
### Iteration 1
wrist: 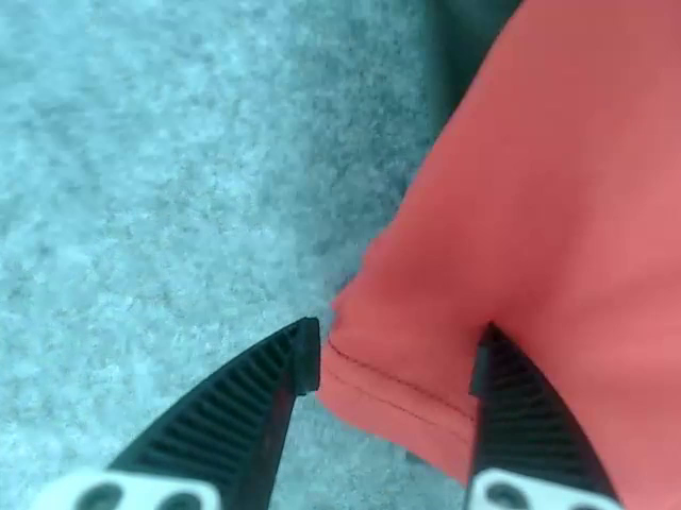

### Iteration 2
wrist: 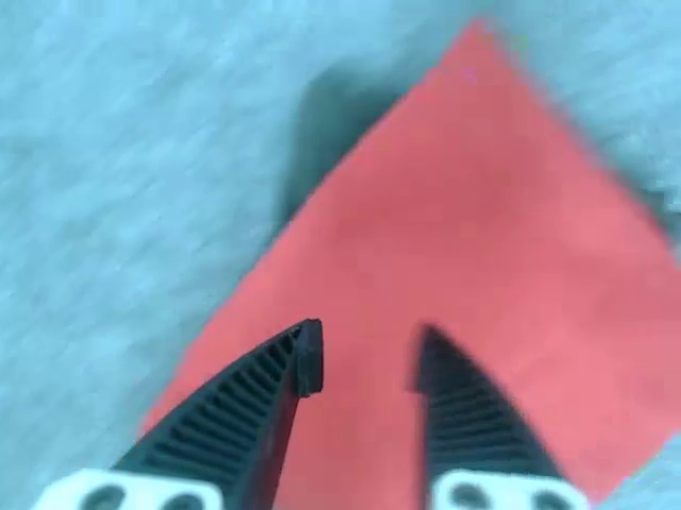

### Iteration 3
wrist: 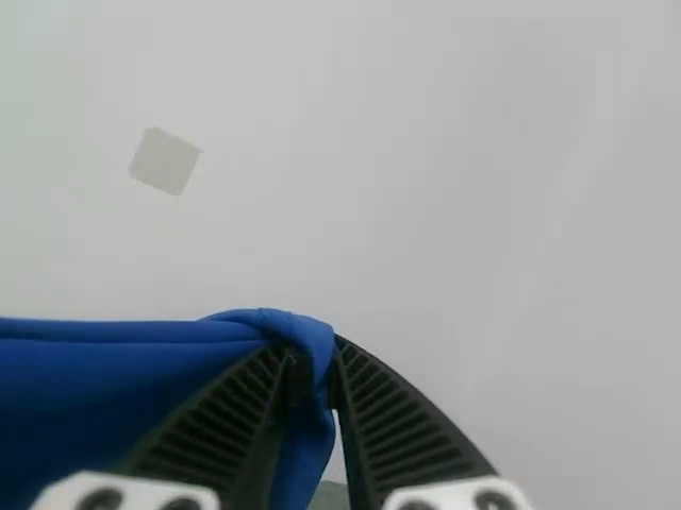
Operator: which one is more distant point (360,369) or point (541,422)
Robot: Point (541,422) is further.
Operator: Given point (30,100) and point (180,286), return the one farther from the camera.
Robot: Point (180,286) lies farther out.
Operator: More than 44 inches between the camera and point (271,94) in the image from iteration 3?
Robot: no
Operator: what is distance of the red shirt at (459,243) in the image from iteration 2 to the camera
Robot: I'd say 7.5 inches.
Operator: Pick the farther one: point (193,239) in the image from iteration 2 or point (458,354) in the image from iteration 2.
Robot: Point (193,239) in the image from iteration 2 is further.
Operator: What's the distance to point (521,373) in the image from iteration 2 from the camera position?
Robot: Estimated at 7.5 inches.
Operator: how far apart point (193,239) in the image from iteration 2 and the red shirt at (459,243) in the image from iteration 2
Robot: 4.1 inches or so.
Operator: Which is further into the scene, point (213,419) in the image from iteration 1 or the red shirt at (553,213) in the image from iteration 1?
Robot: Looks like the red shirt at (553,213) in the image from iteration 1.
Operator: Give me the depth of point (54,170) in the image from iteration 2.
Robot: About 6.7 inches from the camera.
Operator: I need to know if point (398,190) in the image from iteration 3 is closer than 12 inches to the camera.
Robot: no
